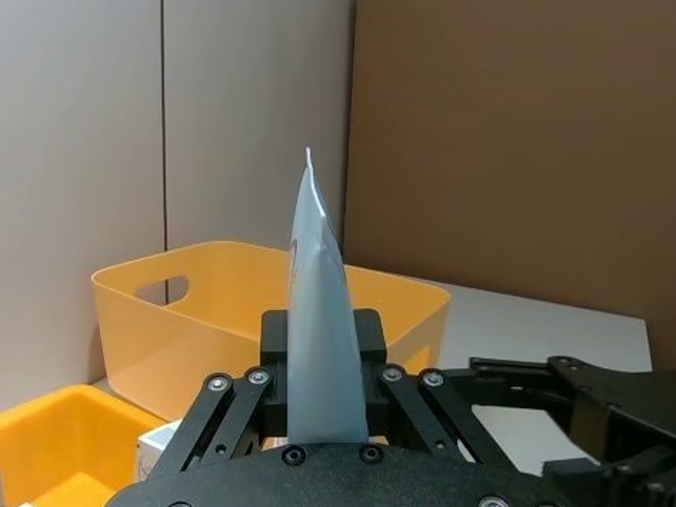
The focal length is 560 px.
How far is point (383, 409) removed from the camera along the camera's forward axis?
16.1 centimetres

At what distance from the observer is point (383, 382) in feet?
0.53

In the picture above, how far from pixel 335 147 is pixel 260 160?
0.22 m

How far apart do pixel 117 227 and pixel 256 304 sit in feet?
0.61

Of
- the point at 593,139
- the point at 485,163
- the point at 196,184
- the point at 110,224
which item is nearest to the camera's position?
the point at 110,224

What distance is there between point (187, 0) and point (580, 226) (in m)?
0.60

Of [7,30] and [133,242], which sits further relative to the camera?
[133,242]

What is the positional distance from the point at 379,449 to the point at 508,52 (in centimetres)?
77.5

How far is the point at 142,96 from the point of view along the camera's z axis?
1.790 feet

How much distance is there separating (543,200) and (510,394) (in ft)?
2.01

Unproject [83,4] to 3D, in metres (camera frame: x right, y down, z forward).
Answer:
(-0.222, -0.217, 0.464)

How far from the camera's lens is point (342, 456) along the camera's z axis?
5.47 inches

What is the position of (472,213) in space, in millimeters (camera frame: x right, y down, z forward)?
(207, -63, 885)

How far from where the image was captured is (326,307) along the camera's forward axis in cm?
15.3

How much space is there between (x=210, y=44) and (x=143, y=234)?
229mm

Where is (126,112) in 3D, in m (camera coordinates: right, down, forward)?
(-0.206, -0.138, 0.530)

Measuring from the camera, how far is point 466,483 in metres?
0.13

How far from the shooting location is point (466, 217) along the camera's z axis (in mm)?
891

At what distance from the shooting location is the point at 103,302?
488 mm

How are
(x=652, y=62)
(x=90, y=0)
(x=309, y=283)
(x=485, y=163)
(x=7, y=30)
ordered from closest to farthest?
(x=309, y=283), (x=7, y=30), (x=90, y=0), (x=652, y=62), (x=485, y=163)

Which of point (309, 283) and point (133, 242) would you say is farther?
point (133, 242)

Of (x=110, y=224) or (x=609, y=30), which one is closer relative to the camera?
(x=110, y=224)

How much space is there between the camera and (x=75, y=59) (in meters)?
0.47
